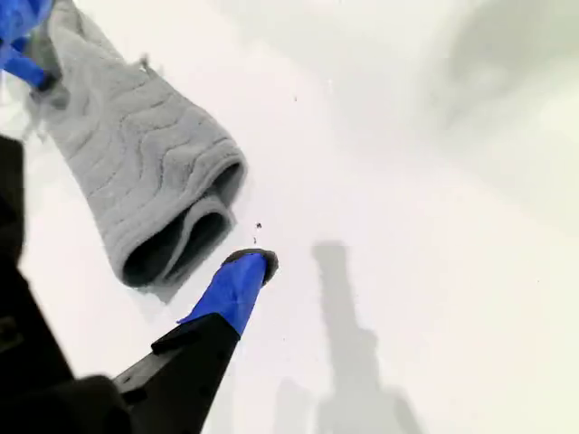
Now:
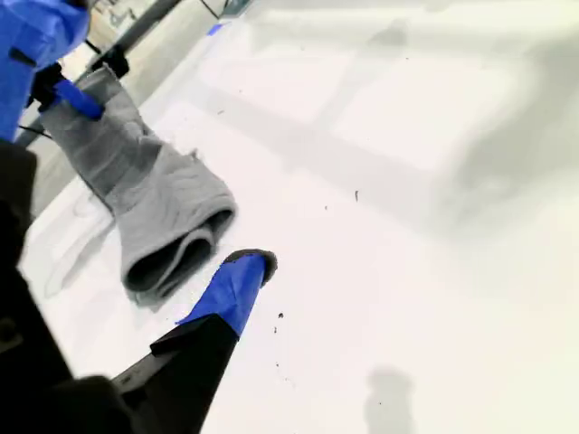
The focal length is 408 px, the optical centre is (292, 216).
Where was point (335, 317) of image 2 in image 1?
[320, 229]
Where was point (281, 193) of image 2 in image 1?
[252, 85]
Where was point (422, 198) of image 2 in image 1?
[412, 97]
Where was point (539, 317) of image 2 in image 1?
[526, 235]
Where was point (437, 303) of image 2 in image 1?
[424, 217]
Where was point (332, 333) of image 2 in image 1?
[318, 245]
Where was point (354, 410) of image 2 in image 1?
[342, 318]
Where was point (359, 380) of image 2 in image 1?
[346, 290]
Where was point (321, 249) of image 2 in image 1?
[301, 154]
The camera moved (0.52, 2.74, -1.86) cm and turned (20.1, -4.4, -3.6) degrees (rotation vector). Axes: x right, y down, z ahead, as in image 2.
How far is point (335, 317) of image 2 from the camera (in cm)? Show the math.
Same point in image 1: (320, 229)
Lens distortion: small
With the camera's turn undone = (320, 229) rotated by (-20.1, 4.4, 3.6) degrees = (350, 384)
Disparity in y = 384 − 317 = 67 px
Pixels from centre = 384 − 216 = 168 px
Depth = (focal length × move down − pixels from centre × move ahead) / disparity = (408 × 2.74 − 168 × (-1.86)) / 67 = (1117.92 − (-312.48)) / 67 = 1430.4 / 67 = 21.3 cm
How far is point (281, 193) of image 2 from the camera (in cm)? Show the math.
Same point in image 1: (252, 85)
Lens distortion: small
With the camera's turn undone = (252, 85) rotated by (-20.1, 4.4, 3.6) degrees = (288, 231)
Disparity in y = 231 − 193 = 38 px
Pixels from centre = 231 − 216 = 15 px
Depth = (focal length × move down − pixels from centre × move ahead) / disparity = (408 × 2.74 − 15 × (-1.86)) / 38 = (1117.92 − (-27.9)) / 38 = 1145.82 / 38 = 30.2 cm
